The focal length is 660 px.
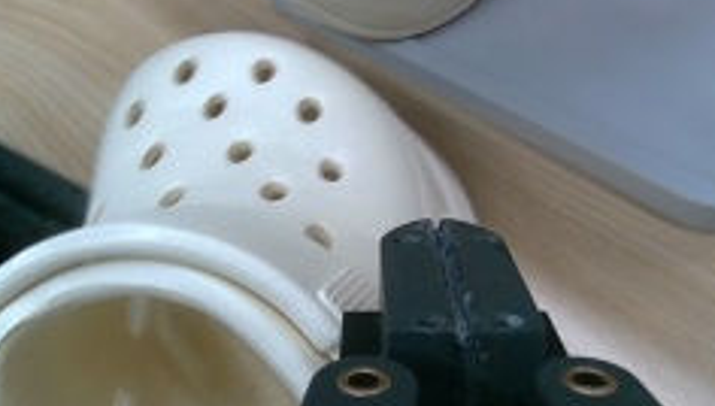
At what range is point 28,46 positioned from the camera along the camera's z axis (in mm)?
361

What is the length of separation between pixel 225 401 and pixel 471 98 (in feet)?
0.427

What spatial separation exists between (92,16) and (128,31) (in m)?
0.035

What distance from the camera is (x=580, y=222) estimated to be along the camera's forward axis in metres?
0.200

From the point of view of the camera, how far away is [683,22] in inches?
8.63

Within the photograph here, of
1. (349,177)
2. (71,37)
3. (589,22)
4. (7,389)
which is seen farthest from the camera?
(71,37)

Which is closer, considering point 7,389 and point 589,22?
point 7,389

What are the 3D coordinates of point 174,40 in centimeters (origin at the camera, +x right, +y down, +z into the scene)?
(-8.7, -7.7, 32.3)

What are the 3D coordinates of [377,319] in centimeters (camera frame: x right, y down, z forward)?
(0.3, 1.7, 9.6)

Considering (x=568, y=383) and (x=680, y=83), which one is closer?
(x=568, y=383)

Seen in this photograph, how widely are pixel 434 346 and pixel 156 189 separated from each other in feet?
0.347

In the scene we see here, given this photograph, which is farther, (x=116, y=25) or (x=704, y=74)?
(x=116, y=25)

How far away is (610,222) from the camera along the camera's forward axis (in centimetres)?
19.7

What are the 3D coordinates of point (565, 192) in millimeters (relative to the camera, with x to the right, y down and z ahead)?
(66, -3, 208)

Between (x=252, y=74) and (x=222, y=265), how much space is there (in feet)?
0.295

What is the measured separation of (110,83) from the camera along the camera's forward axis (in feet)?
1.042

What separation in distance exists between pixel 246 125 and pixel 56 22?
24.5 cm

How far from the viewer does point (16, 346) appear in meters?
0.124

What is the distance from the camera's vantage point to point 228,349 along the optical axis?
199mm

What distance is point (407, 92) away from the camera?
0.255m

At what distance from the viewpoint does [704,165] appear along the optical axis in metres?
0.185

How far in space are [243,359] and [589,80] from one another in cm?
14.3

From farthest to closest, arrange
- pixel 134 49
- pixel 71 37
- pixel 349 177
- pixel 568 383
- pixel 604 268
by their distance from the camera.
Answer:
1. pixel 71 37
2. pixel 134 49
3. pixel 604 268
4. pixel 349 177
5. pixel 568 383
